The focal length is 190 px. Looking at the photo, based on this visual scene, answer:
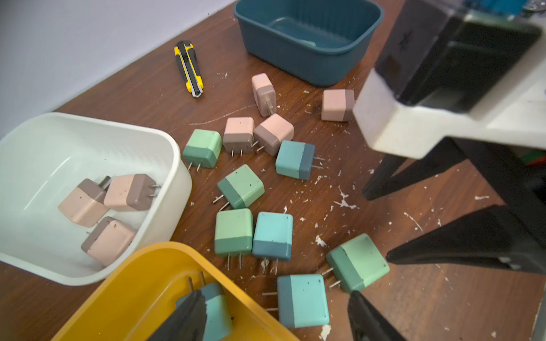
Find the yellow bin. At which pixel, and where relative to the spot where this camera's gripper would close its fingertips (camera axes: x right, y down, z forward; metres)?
(133, 298), offset (-0.135, 0.051, 0.089)

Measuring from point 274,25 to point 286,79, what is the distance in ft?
0.551

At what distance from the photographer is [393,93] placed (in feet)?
0.238

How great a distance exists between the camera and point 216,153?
27.4 cm

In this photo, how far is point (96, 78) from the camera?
40.1 cm

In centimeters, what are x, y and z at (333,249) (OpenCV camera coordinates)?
(6.3, 6.2, 19.9)

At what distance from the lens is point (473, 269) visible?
20.4 cm

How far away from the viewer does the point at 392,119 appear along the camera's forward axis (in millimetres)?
73

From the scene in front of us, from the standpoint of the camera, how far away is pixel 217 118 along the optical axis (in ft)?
1.059

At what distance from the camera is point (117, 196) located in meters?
0.238

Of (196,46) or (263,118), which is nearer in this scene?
(263,118)

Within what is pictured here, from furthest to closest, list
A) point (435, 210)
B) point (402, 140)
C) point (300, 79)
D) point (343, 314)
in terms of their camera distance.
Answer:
point (300, 79) > point (435, 210) > point (343, 314) > point (402, 140)

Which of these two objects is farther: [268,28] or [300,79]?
[300,79]

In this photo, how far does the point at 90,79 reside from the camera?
0.398 m

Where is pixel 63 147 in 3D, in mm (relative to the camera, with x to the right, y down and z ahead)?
(-314, -54, 286)

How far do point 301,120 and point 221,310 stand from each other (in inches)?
10.27

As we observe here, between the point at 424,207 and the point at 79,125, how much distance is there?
0.459 meters

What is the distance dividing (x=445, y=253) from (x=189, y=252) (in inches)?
7.18
